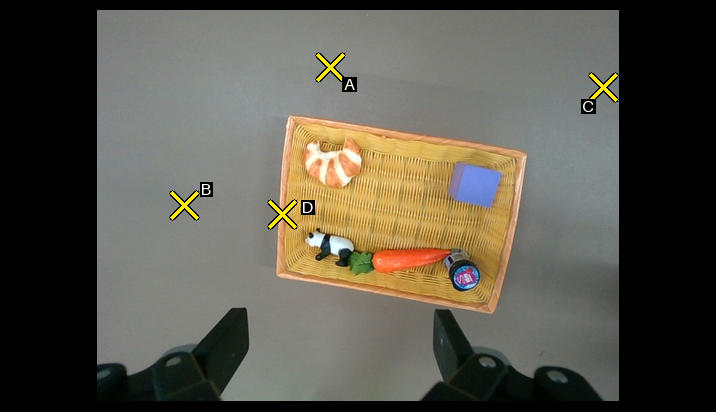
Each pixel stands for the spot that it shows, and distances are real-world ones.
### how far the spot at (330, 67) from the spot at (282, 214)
0.274 meters

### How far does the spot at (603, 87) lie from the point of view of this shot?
0.536 meters

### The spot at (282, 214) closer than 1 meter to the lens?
yes

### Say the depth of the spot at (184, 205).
0.622 meters

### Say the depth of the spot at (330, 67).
0.561 meters

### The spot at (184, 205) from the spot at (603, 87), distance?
0.796 meters

